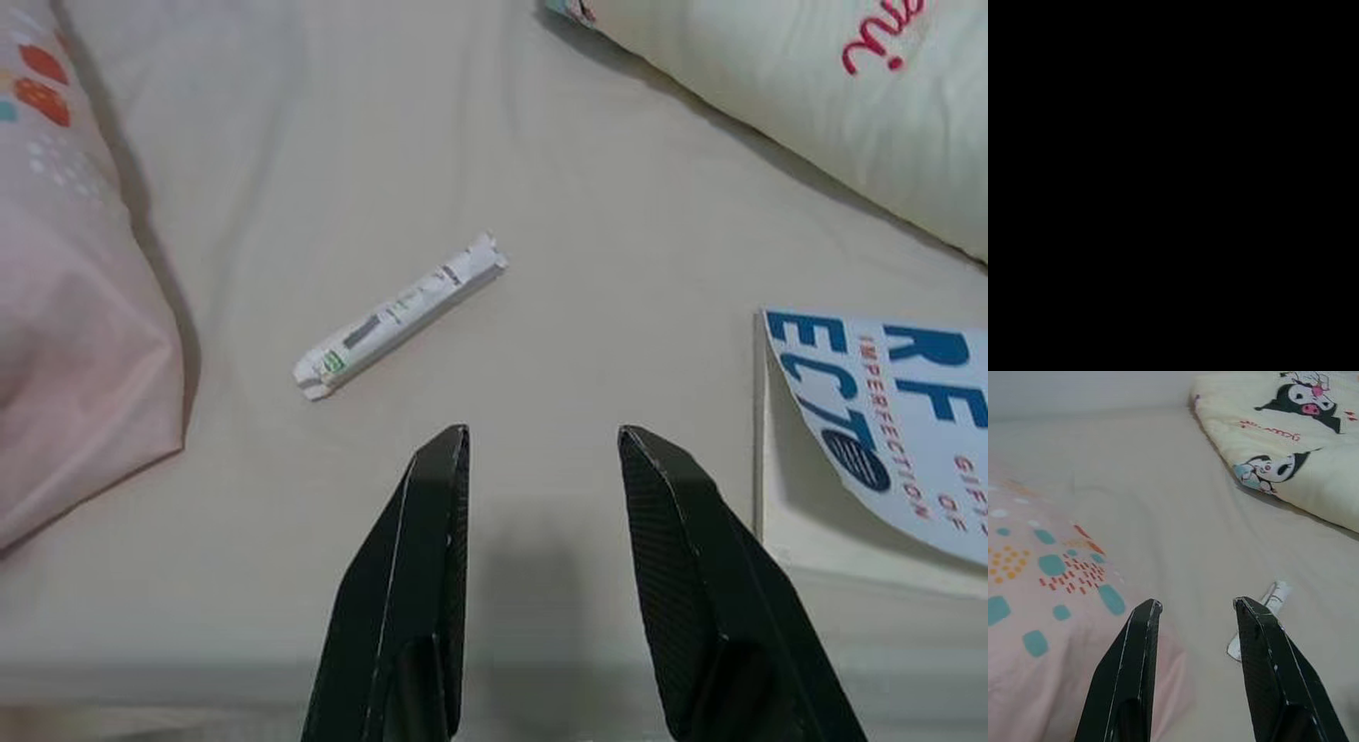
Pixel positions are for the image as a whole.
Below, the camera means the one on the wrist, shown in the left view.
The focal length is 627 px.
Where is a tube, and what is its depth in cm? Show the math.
Pixel: (400, 314)
Edge pixels: (298, 387), (497, 249)
Span in pixels = sqrt((497 - 298)**2 + (387 - 249)**2) = 242 px
Physical span ~ 14.7 cm
Depth = focal length * physical span / span in pixels = 627 * 14.7 / 242 = 38.1 cm
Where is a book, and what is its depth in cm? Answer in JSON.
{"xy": [874, 448], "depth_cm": 28.9}
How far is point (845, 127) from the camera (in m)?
0.370
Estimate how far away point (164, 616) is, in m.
0.318
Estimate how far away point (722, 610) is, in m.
0.070
